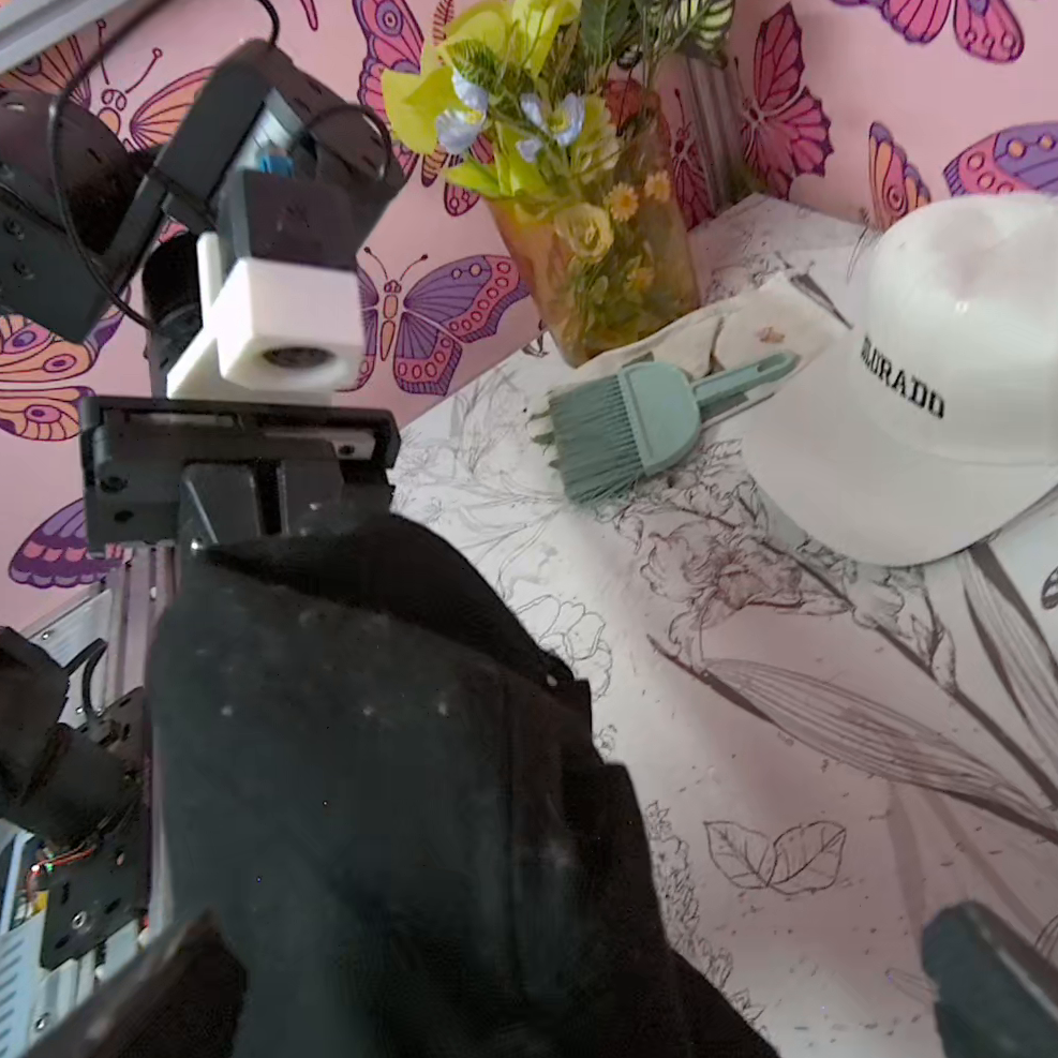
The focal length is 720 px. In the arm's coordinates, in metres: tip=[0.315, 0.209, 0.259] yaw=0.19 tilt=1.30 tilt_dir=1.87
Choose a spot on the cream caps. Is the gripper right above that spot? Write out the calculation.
Cream caps: at (993, 377)
Spot straight below the gripper: below the picture
Gap right in the picture ≈ 0.160 m
Gap up in the picture ≈ 0.288 m
Picture right, in the arm's axes = (cos(yaw), sin(yaw)) = (cos(0.19), sin(0.19)) = (0.982, 0.189)
Picture up, in the arm's axes = (-sin(yaw), cos(yaw)) = (-0.189, 0.982)
Move = gap right × picture right + gap up × picture up = 0.160 × (0.982, 0.189) + 0.288 × (-0.189, 0.982) = (0.103, 0.313) m
Target = tip + move = (0.315, 0.209) + (0.103, 0.313) = (0.418, 0.522) m
Length of the move = √(0.103² + 0.313²) = 0.330 m
Lined up (within 0.02 m)? 0.330 ≥ 0.02, so no
